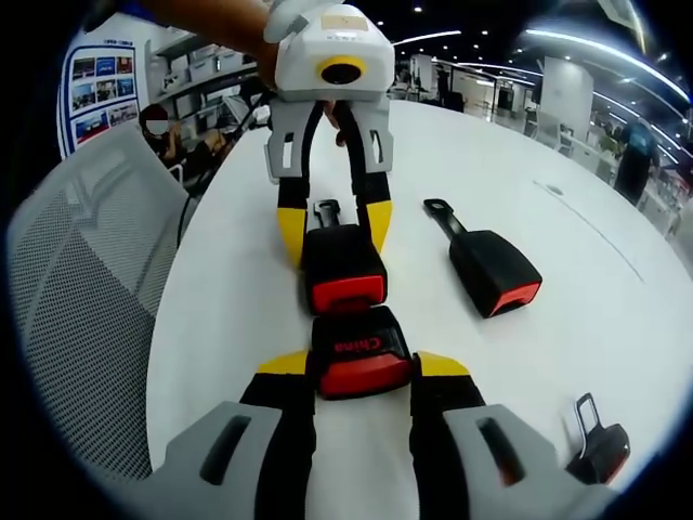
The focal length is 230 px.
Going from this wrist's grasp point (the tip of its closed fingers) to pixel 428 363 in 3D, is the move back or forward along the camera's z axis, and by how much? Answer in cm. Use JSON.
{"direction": "back", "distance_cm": 3.3}

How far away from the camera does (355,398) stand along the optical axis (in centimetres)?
10.6

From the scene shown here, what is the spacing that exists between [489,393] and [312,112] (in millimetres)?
227

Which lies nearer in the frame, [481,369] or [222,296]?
[481,369]

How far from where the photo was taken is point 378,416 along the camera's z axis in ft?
0.326

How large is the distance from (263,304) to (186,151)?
2.107 m

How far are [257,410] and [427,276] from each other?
0.497 feet

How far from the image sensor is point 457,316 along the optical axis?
14.4 centimetres

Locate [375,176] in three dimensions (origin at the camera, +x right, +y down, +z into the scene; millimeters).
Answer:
(17, -61, 171)

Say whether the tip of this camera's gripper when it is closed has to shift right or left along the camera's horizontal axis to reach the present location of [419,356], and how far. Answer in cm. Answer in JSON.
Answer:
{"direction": "right", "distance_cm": 2.8}

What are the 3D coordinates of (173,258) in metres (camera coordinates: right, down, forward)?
(-0.216, 0.005, 0.212)

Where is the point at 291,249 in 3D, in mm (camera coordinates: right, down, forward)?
(-48, -4, 172)

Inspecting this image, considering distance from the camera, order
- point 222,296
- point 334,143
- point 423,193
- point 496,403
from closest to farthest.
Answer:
point 496,403 < point 222,296 < point 423,193 < point 334,143

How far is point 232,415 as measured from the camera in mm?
51

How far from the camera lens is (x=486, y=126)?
78.0 cm

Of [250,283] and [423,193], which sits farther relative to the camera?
[423,193]

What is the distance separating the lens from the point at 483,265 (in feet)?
0.470

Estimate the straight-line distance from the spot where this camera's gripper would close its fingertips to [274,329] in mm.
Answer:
61

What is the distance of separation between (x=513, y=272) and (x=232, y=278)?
0.224 metres

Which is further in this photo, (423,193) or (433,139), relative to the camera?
(433,139)

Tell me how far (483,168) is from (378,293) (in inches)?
14.55

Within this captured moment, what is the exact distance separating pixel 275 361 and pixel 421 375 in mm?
66

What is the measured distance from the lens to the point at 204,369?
0.380 ft

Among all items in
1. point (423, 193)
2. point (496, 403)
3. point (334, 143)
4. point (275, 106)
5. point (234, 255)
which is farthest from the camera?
point (334, 143)

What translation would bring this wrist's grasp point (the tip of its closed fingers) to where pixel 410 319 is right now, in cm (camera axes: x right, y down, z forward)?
(3.4, -1.8, 2.1)

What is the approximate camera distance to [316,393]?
4.34 inches

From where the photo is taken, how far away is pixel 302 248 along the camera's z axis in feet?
0.565
